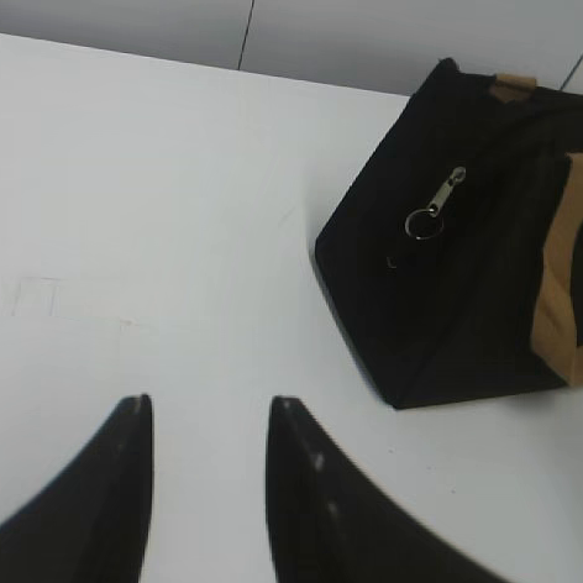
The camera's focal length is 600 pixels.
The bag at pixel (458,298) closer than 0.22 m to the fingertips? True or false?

false

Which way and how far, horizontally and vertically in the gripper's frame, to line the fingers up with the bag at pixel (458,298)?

right: 0.151 m / down: 0.067 m

